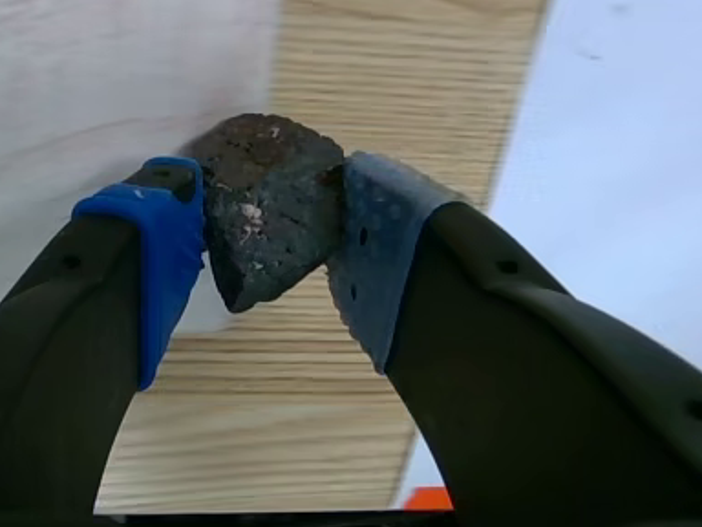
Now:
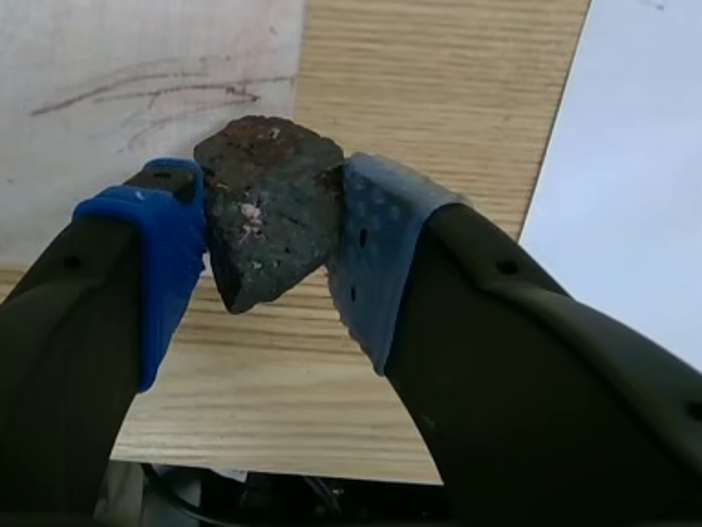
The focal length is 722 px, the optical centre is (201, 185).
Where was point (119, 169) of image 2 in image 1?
hidden
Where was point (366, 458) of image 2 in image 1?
[319, 491]
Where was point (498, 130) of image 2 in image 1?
[446, 174]
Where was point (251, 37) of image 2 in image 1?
[217, 96]
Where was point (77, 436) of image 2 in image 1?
on the gripper
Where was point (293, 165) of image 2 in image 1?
moved
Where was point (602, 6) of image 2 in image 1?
[542, 56]
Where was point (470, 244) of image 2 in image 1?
on the gripper
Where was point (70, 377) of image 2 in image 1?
on the gripper
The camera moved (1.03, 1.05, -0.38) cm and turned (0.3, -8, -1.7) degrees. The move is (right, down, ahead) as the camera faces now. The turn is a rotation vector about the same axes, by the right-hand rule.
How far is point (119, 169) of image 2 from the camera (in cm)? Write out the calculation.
In image 1: hidden, so can't triangulate
Depth by eye ≈ 12.2 cm
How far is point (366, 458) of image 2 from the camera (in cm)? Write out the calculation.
In image 1: (319, 491)
Lens distortion: small
Corrected for the turn = (319, 491) rotated by (-0.3, 8, 1.7) degrees = (416, 511)
Disparity in y = 511 - 458 = 53 px
Pixels from centre = 511 - 185 = 326 px
Depth = (focal length * move down - pixels from centre * move ahead) / disparity = (722 * 1.05 - 326 * (-0.38)) / 53 = (758.1 - (-123.88)) / 53 = 881.98 / 53 = 16.6 cm
